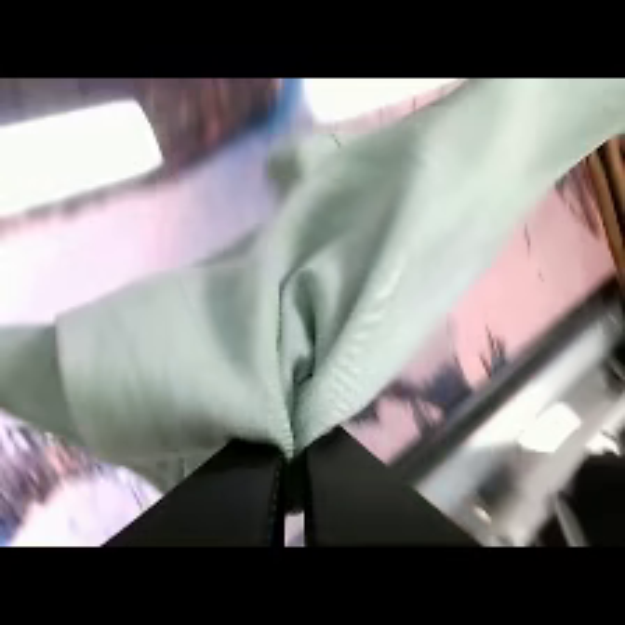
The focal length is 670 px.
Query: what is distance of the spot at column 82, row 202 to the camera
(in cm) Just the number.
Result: 45.0
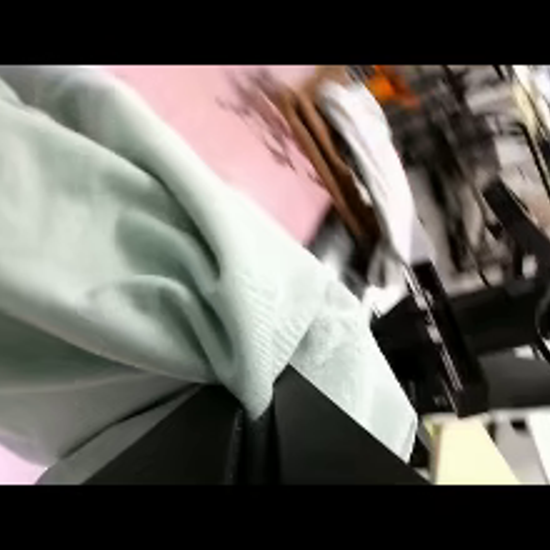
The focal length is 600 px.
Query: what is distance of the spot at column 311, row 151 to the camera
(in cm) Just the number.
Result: 87.3
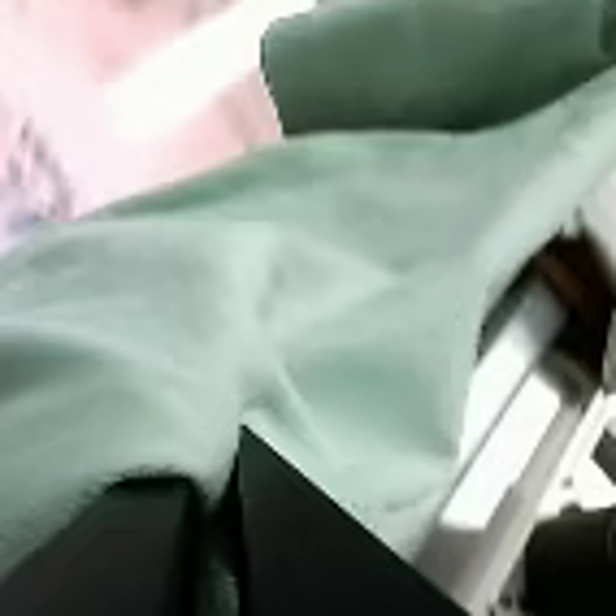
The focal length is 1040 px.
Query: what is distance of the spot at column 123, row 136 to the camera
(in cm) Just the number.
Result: 66.5
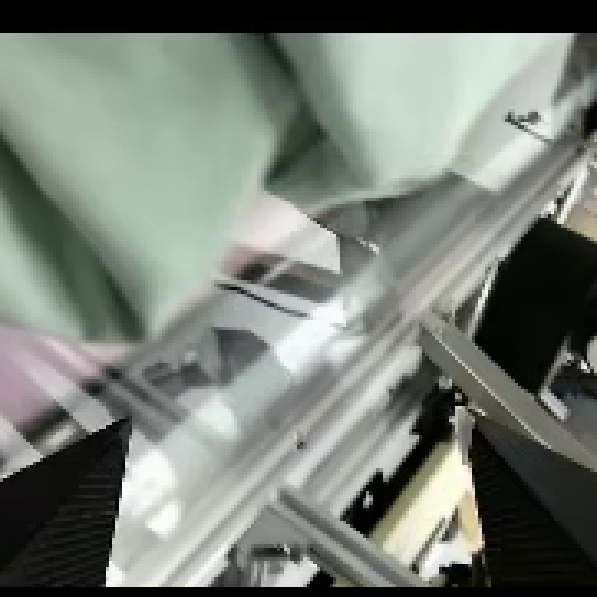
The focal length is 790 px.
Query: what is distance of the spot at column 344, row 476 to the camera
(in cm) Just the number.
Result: 59.1
